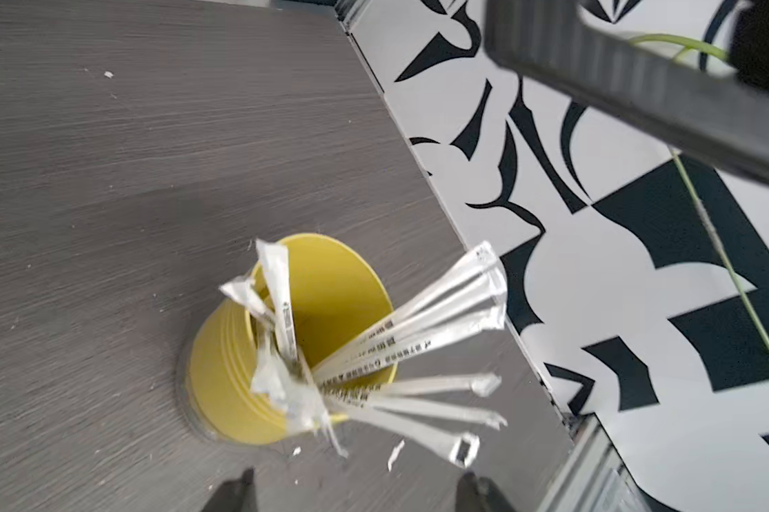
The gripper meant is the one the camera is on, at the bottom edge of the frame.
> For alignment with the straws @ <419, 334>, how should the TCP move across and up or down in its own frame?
Right 4.7 cm, then down 10.1 cm
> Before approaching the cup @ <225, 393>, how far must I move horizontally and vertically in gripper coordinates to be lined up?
Left 8.0 cm, then down 12.7 cm
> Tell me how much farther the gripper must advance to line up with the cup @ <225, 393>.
16.4 cm
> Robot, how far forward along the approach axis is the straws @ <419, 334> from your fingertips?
18.7 cm
